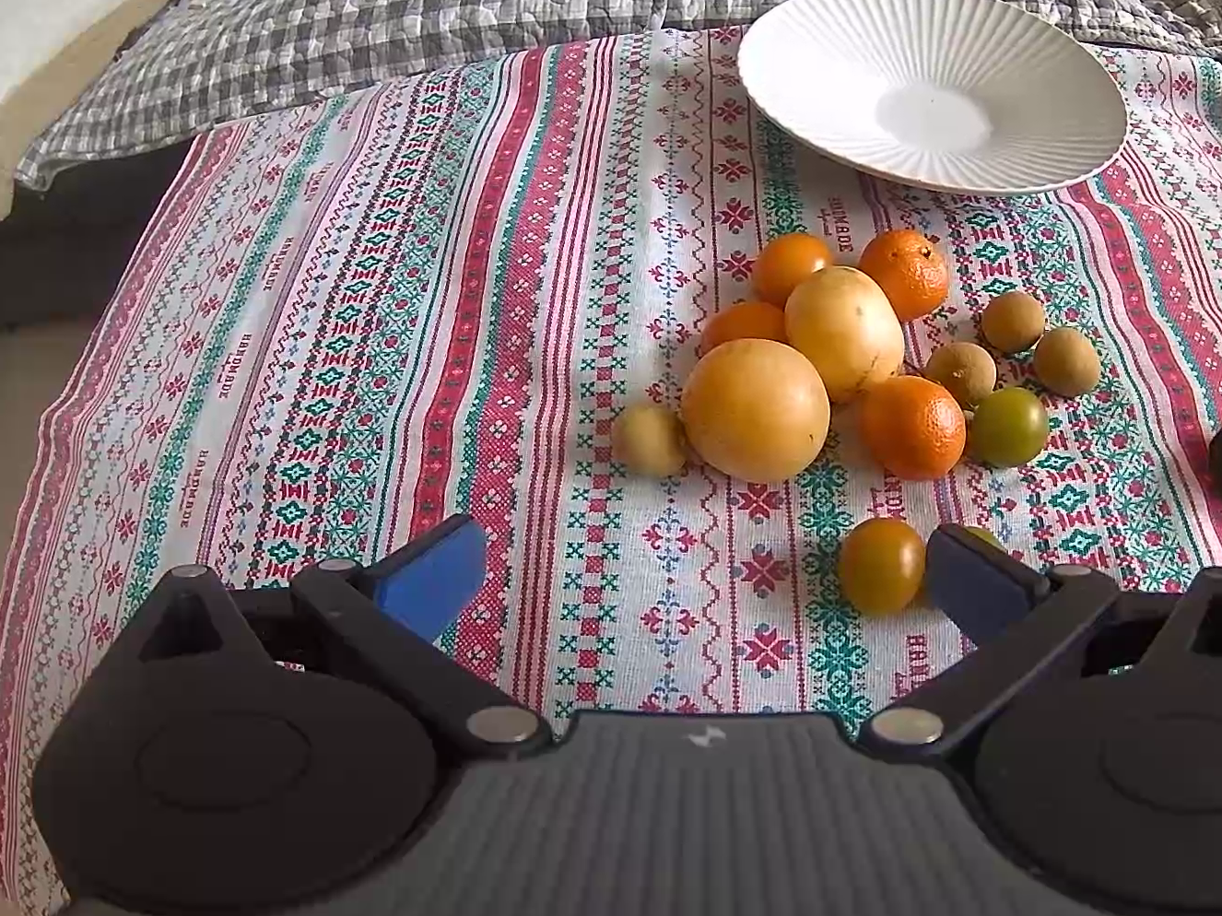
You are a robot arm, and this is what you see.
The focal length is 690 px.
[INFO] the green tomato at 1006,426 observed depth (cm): 22.3
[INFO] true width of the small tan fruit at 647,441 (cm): 2.5
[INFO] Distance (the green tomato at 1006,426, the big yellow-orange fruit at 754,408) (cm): 9.0
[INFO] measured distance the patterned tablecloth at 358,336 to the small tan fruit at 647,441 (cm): 16.4
